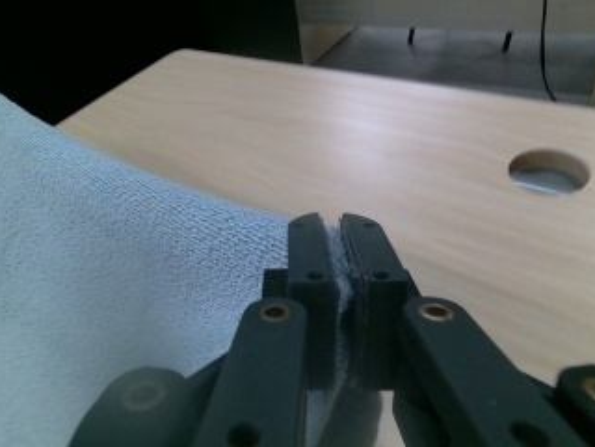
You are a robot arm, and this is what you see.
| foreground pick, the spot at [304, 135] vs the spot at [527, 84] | spot at [304, 135] |
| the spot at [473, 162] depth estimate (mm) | 308 |
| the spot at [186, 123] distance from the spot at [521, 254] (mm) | 357 |
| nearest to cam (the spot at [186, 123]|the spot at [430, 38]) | spot at [186, 123] |
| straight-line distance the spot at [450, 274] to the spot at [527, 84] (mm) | 1515 |
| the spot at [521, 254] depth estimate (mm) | 245 |
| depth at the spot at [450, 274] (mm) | 246 |
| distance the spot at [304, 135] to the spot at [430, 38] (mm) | 1788 |
